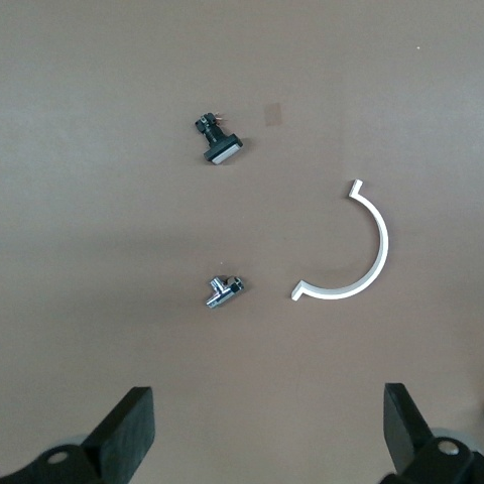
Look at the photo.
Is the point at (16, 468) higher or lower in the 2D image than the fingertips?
Lower
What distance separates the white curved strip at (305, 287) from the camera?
57.2 centimeters
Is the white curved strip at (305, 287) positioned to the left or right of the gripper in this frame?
Right
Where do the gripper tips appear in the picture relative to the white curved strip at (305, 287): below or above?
Below
